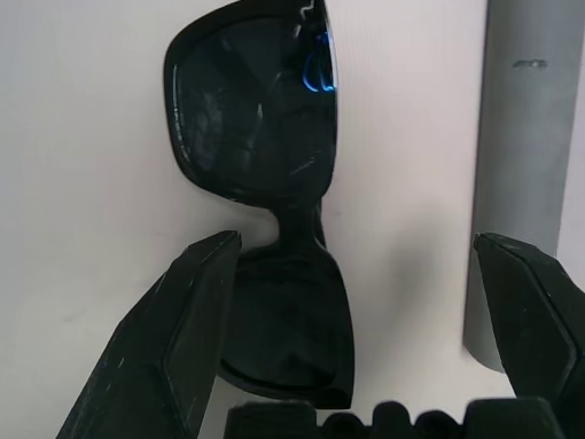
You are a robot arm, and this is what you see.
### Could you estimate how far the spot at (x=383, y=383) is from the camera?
195mm

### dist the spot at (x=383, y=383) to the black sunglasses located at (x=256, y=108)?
130mm

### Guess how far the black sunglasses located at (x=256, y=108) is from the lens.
137mm

